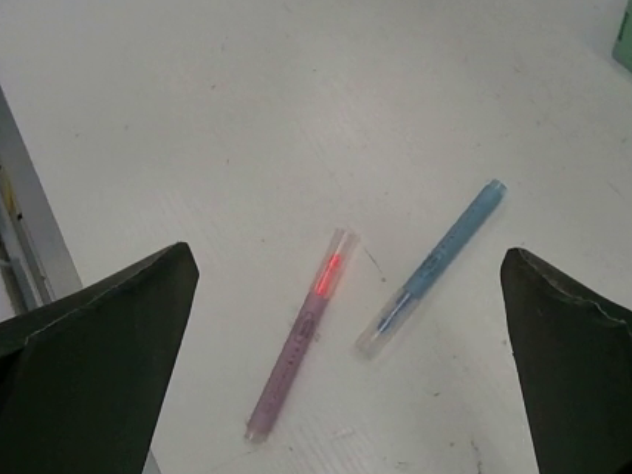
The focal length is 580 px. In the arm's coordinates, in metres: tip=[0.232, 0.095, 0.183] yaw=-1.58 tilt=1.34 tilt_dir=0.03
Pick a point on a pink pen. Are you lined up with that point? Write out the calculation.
Pink pen: pixel (260, 424)
Going straight down, the gripper lands at: (409, 369)
Error right in the image ≈ -0.077 m
Error up in the image ≈ -0.027 m
Image right, in the arm's axes = (cos(yaw), sin(yaw)) = (cos(-1.58), sin(-1.58)) = (-0.009, -1.000)
Image up, in the arm's axes = (-sin(yaw), cos(yaw)) = (1.000, -0.009)
Move = error right · image right + error up · image up = -0.077 · (-0.009, -1.000) + (-0.027) · (1.000, -0.009) = (-0.026, 0.077) m
Goal = tip + move = (0.232, 0.095) + (-0.026, 0.077) = (0.206, 0.172) m
Distance to move = √((-0.026)² + 0.077²) = 0.081 m
Lined up (within 0.02 m)? 0.081 ≥ 0.02, so no
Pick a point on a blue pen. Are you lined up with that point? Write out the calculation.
Blue pen: pixel (397, 307)
Going straight down, the gripper lands at: (409, 369)
Error right in the image ≈ -0.005 m
Error up in the image ≈ 0.032 m
Image right, in the arm's axes = (cos(yaw), sin(yaw)) = (cos(-1.58), sin(-1.58)) = (-0.009, -1.000)
Image up, in the arm's axes = (-sin(yaw), cos(yaw)) = (1.000, -0.009)
Move = error right · image right + error up · image up = -0.005 · (-0.009, -1.000) + 0.032 · (1.000, -0.009) = (0.032, 0.005) m
Goal = tip + move = (0.232, 0.095) + (0.032, 0.005) = (0.264, 0.100) m
Distance to move = √(0.032² + 0.005²) = 0.032 m
Lined up (within 0.02 m)? 0.032 ≥ 0.02, so no
